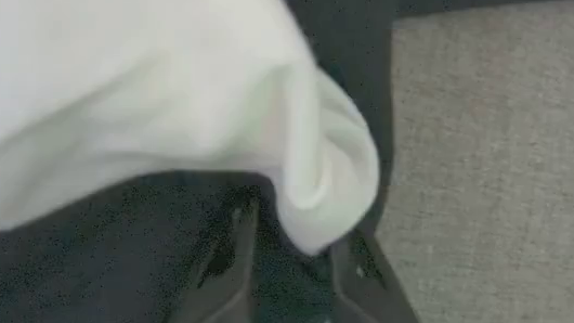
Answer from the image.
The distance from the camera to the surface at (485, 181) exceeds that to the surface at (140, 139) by six centimetres.
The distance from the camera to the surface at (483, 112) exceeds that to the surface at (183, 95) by seven centimetres.
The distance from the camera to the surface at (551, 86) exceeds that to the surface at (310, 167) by seven centimetres.
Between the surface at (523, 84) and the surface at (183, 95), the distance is ten centimetres.
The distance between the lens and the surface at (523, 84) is thirteen centimetres.
